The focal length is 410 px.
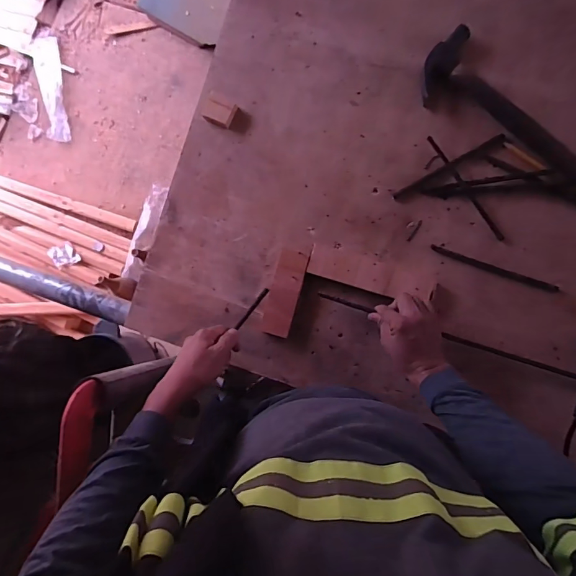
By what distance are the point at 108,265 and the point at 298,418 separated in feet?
4.38

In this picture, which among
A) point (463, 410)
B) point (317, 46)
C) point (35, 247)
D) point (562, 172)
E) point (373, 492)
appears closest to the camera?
point (373, 492)

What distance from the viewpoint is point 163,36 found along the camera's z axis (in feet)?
5.34

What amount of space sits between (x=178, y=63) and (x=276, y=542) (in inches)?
69.06

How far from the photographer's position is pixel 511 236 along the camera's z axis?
657 mm

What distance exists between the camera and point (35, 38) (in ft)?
5.53

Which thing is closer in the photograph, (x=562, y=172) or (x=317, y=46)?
(x=562, y=172)

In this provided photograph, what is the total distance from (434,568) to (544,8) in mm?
815

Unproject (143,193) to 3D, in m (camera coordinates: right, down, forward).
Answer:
(-0.551, -0.360, 1.574)

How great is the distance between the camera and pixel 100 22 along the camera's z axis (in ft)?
5.48

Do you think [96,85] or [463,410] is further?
[96,85]

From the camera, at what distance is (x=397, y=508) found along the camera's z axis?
0.27m

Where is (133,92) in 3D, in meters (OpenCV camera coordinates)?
(-0.600, -0.759, 1.604)

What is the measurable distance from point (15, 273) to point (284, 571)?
2.601ft

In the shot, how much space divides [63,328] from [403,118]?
1.38 m

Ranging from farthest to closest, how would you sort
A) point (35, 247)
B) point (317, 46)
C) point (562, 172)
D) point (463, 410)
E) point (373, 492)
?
point (35, 247) → point (317, 46) → point (562, 172) → point (463, 410) → point (373, 492)

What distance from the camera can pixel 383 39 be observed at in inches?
27.49

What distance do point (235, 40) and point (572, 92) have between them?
0.56 metres

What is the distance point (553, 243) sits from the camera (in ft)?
2.09

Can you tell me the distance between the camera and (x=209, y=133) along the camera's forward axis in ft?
2.39

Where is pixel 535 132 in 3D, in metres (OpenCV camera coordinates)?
(0.372, -0.233, 0.621)

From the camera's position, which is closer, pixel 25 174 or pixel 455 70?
pixel 455 70

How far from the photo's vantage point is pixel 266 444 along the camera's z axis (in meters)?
0.35
